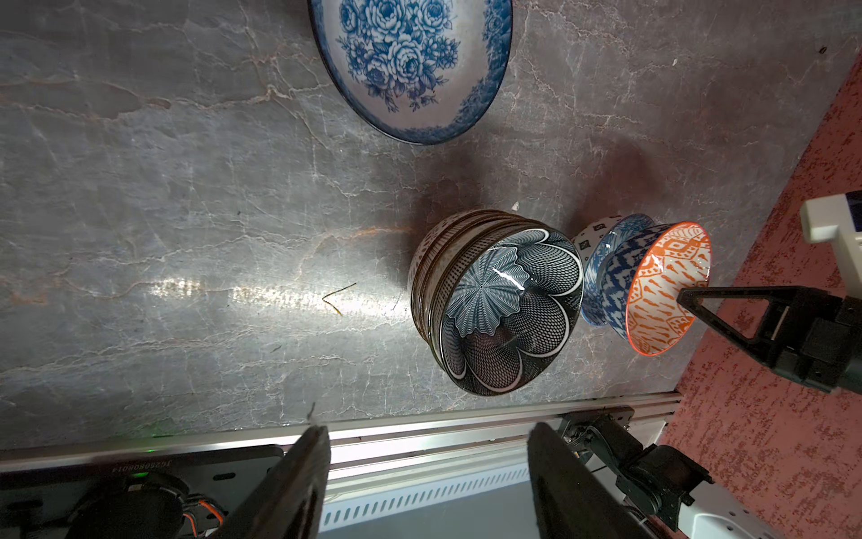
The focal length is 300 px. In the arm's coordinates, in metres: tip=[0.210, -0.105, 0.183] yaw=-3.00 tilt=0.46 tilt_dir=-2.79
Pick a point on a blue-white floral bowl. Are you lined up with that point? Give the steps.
Blue-white floral bowl: at (414, 57)
Spot straight below the gripper: (332, 258)
Error right in the image ≈ 0.069 m
Error up in the image ≈ 0.132 m
Image right, in the arm's axes = (cos(yaw), sin(yaw)) = (cos(-3.00), sin(-3.00)) = (-0.990, -0.141)
Image up, in the arm's axes = (-sin(yaw), cos(yaw)) = (0.141, -0.990)
Move = error right × image right + error up × image up = 0.069 × (-0.990, -0.141) + 0.132 × (0.141, -0.990) = (-0.050, -0.140) m
New position = tip + move = (0.210, -0.105) + (-0.050, -0.140) = (0.160, -0.245) m
Distance to move = √((-0.050)² + (-0.140)²) = 0.149 m
Lined up (within 0.02 m)? 0.149 ≥ 0.02, so no
